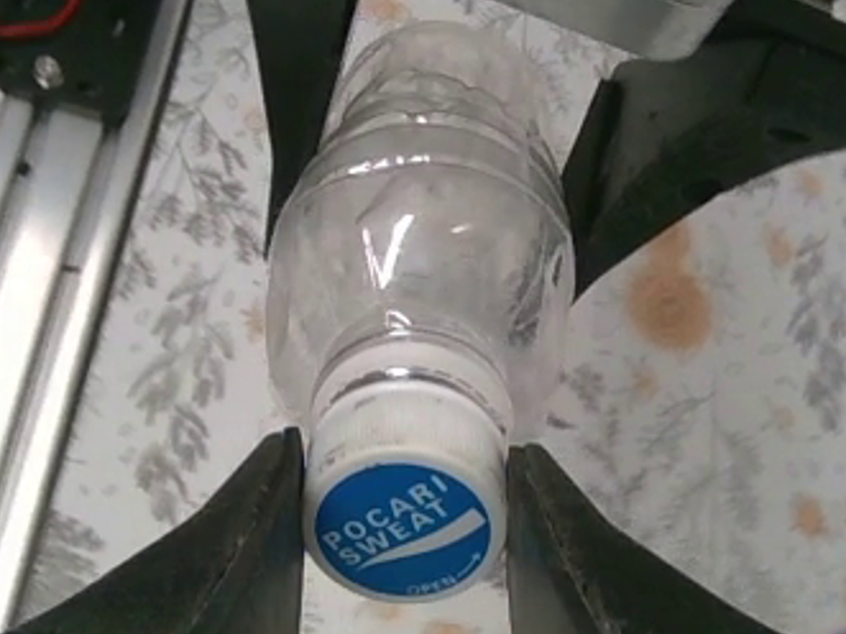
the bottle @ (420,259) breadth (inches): 2.2
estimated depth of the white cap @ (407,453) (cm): 13.3
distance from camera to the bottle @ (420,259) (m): 0.171
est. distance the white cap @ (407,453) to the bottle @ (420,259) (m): 0.048
